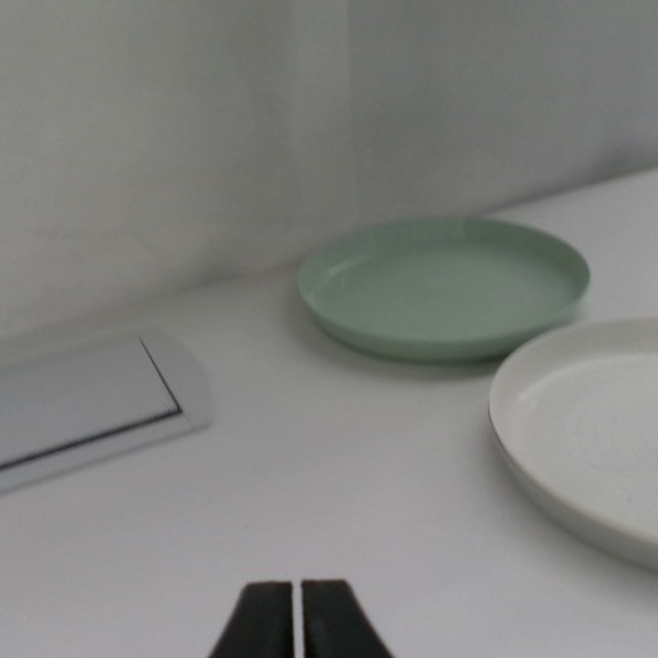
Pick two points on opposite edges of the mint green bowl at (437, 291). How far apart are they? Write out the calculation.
Physical size ≈ 17.4 cm
Edges: (300, 289), (585, 289)
Size in pixels = 585 - 300 = 285 px
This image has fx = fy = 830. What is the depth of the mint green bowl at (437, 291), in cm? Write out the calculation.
Depth = focal length · physical size / size in pixels = 830 · 17.4 / 285 = 50.7 cm
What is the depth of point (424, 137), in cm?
60.1
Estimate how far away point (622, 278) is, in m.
0.529
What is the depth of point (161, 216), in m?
0.535
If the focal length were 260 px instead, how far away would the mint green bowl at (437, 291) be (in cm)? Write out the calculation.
Depth = focal length · physical size / size in pixels = 260 · 17.4 / 285 = 15.9 cm
